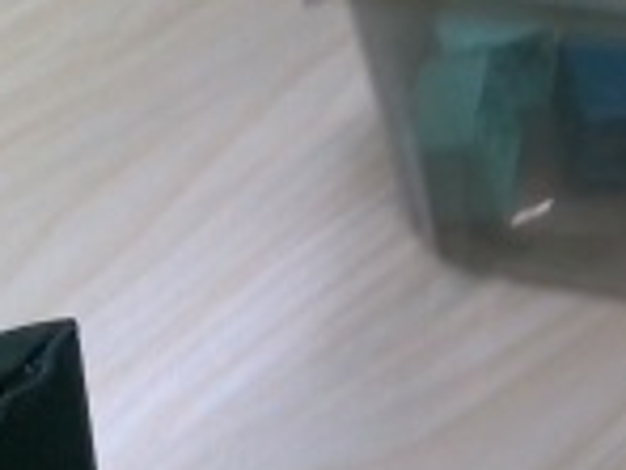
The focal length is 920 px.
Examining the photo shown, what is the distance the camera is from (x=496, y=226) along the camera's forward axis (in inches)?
9.33

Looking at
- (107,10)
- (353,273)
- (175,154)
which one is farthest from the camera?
(107,10)

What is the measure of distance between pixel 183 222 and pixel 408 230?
6.5 cm

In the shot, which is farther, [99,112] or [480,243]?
[99,112]

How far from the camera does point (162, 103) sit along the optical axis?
0.969 feet

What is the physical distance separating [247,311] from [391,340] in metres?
0.041

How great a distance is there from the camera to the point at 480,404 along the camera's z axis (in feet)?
0.763

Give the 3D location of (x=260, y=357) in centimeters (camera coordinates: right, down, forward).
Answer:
(-1.3, 3.3, 24.8)

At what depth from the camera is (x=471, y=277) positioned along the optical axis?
25.1 cm

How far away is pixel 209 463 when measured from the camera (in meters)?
0.235

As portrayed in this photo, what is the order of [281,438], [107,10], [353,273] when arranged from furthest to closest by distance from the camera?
1. [107,10]
2. [353,273]
3. [281,438]

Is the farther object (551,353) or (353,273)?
(353,273)

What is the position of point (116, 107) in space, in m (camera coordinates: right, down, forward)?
(-0.059, -0.038, 0.297)

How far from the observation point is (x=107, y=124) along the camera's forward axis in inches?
11.57

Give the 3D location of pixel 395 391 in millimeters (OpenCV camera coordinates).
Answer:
(22, 41, 238)

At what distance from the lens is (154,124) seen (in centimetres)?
29.2

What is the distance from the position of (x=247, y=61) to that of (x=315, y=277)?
0.081 metres

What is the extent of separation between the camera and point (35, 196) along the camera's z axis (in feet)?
0.932

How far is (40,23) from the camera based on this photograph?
0.319 meters

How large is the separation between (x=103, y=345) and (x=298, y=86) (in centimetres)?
9.8

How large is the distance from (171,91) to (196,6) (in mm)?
35

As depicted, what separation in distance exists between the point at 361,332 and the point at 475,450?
4.5 centimetres

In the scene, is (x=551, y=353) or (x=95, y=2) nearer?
(x=551, y=353)
